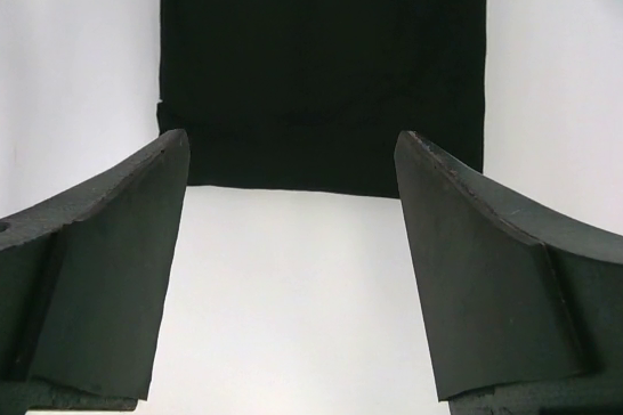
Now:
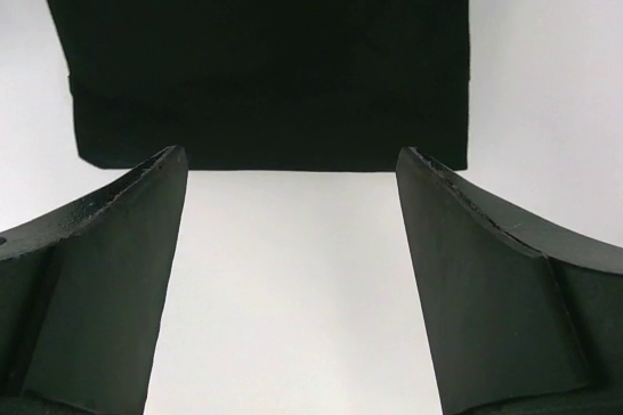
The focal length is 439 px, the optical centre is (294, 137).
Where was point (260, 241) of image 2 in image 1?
[300, 259]
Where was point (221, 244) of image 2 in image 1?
[265, 260]
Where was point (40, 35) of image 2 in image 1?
[141, 72]
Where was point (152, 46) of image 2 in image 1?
[238, 86]
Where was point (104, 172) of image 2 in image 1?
hidden
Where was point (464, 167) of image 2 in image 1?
hidden
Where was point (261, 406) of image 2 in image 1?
out of view
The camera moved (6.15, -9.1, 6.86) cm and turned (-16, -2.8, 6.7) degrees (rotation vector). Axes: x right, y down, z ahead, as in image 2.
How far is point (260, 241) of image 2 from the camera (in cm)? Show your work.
In image 1: (300, 259)
Lens distortion: small
With the camera's turn undone = (300, 259) rotated by (16, 2.8, -6.7) degrees = (328, 131)
Shift in y = 131 - 241 = -110 px
Pixels from centre = 131 - 137 = -6 px
Depth = (focal length * move down - pixels from centre * move ahead) / shift = (439 * (-9.1) - (-6) * 6.86) / (-110) = (-3994.9 - (-41.16)) / (-110) = -3953.74 / (-110) = 35.9 cm
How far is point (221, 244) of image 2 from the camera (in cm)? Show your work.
In image 1: (265, 260)
Lens distortion: small
With the camera's turn undone = (265, 260) rotated by (16, 2.8, -6.7) degrees = (294, 136)
Shift in y = 136 - 244 = -108 px
Pixels from centre = 136 - 137 = -1 px
Depth = (focal length * move down - pixels from centre * move ahead) / shift = (439 * (-9.1) - (-1) * 6.86) / (-108) = (-3994.9 - (-6.86)) / (-108) = -3988.04 / (-108) = 36.9 cm
